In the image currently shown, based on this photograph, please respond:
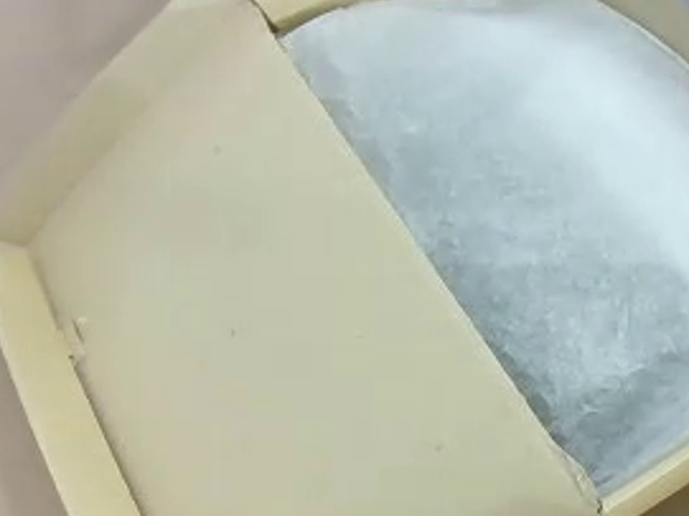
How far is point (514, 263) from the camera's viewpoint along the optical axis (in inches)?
17.04

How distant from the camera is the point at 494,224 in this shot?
43.7 centimetres

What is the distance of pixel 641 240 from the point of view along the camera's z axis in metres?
0.424

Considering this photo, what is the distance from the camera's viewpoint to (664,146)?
42.6cm

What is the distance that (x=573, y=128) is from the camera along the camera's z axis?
449 mm

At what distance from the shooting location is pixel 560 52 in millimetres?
463

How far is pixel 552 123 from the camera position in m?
0.454

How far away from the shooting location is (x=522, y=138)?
45.4 cm

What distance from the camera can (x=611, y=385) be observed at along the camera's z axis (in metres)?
0.412
